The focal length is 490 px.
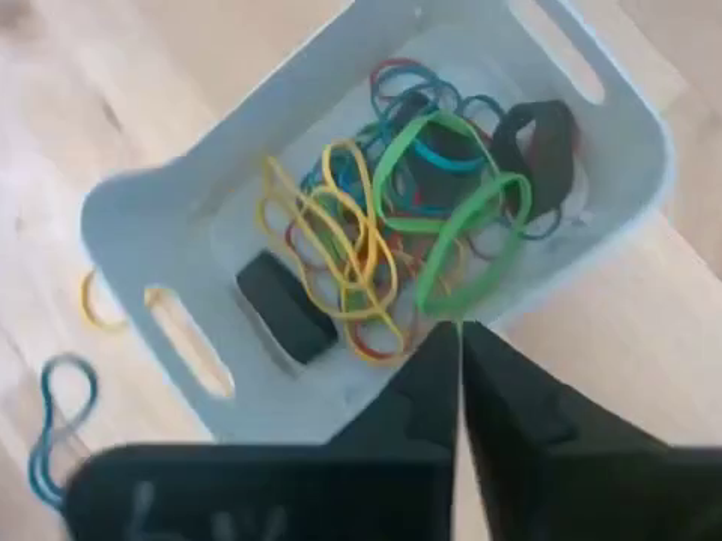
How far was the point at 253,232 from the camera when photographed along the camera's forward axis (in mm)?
262

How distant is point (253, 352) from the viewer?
0.797ft

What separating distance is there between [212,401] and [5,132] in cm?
22.5

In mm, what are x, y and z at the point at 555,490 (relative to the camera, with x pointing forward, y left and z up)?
(56, -23, -26)

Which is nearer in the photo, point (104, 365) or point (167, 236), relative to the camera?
point (167, 236)

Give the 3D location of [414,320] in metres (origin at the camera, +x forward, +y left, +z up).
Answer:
(0.241, -0.027, -0.025)

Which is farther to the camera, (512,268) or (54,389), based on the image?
(54,389)

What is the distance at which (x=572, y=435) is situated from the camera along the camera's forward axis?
0.058m

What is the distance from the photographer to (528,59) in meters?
0.198

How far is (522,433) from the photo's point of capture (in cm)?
6.5

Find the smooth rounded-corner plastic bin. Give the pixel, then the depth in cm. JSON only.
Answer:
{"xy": [617, 113], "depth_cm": 16.4}

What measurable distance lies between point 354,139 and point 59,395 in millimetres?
228

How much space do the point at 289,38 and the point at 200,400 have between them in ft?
0.609

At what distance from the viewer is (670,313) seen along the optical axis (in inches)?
8.61

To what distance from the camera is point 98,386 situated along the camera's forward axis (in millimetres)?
292

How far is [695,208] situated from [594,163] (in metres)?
0.065

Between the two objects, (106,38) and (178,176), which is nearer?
(178,176)

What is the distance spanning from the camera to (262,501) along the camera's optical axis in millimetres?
36
